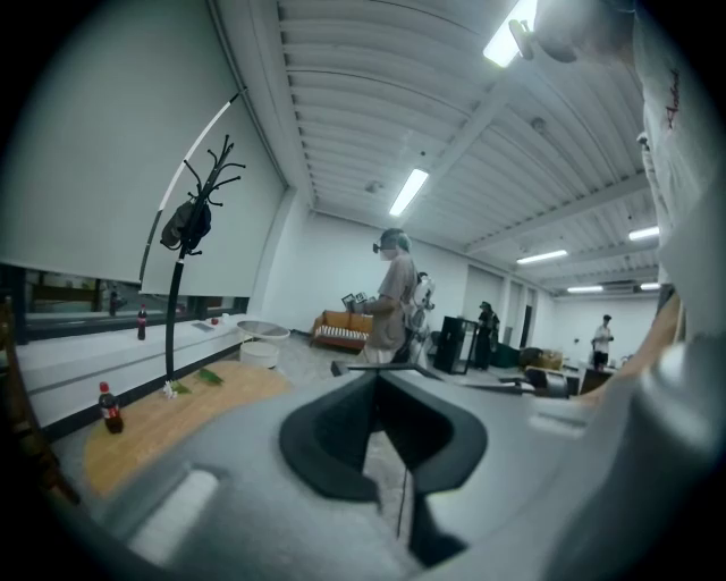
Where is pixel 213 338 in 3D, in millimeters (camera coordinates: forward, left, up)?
(1407, 1641, -542)

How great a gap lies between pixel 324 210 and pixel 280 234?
148.2cm

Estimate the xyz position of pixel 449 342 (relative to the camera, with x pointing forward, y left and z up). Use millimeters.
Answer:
(3191, -1616, -1102)

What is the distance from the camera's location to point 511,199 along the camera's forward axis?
6.730ft

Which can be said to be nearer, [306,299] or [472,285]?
[306,299]

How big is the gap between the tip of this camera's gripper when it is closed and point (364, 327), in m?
3.553

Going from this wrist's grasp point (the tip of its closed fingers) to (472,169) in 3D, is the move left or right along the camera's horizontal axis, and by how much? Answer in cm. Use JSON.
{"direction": "right", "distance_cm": 137.6}

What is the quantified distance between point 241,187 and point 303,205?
68.84 inches

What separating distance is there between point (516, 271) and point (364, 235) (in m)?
4.807

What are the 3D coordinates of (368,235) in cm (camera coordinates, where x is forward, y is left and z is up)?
(392.6, 3.1, 122.3)

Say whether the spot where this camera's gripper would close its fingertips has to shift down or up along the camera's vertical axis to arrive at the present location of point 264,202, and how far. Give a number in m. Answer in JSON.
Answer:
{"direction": "up", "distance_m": 1.320}

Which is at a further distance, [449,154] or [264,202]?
[264,202]

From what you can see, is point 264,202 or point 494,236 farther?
point 494,236

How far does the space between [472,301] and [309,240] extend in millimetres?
4528

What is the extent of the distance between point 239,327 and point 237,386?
1165 mm

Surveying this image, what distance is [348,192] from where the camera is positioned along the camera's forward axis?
10.335 ft

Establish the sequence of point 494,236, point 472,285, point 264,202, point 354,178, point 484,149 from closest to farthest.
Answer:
point 484,149 < point 264,202 < point 354,178 < point 494,236 < point 472,285

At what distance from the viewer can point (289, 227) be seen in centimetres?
288.4

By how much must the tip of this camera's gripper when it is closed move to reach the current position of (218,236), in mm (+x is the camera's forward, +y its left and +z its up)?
(1355, 1641, 605)

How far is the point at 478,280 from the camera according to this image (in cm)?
444.8

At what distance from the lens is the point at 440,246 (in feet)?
13.421

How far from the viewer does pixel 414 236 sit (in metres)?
3.990

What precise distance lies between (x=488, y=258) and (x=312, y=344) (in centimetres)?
503.2

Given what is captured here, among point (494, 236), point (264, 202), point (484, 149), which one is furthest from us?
point (494, 236)

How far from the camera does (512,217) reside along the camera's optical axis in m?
2.439

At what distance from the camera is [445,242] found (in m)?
4.100

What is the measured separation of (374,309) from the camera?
1186 millimetres
